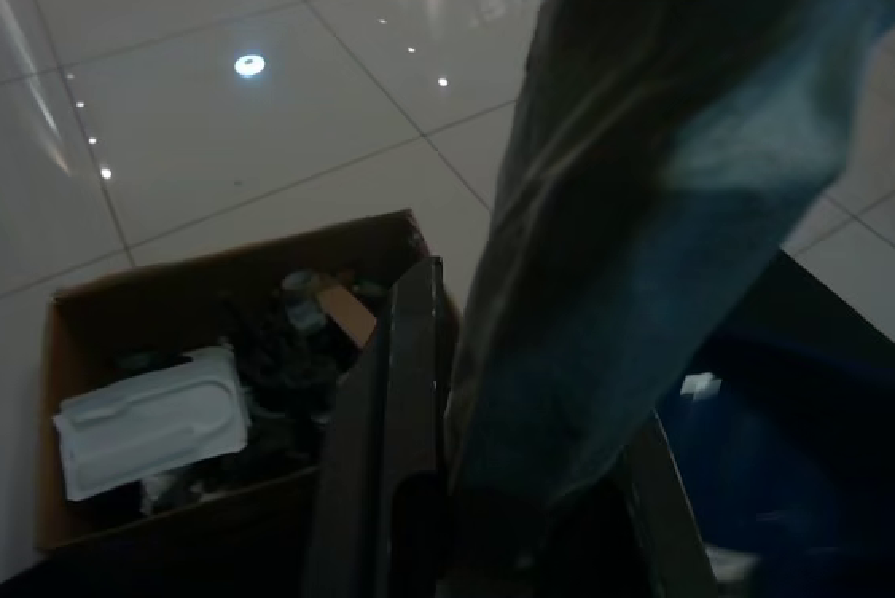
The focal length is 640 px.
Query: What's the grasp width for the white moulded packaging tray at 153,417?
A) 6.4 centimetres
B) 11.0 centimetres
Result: B)
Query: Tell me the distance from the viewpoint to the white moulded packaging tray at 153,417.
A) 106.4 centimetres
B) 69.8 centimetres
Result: B)
